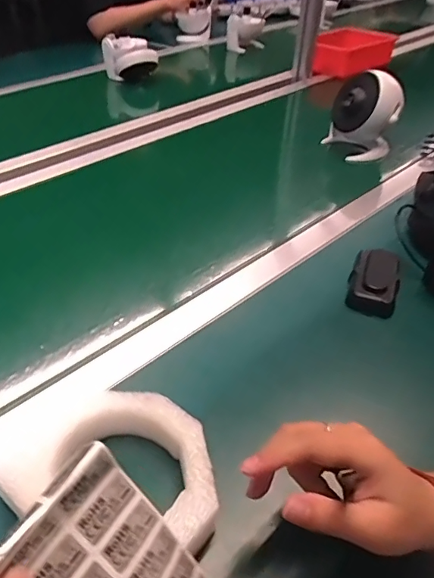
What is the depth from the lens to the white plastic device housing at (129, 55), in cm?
129.5
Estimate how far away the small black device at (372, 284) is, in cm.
55.8
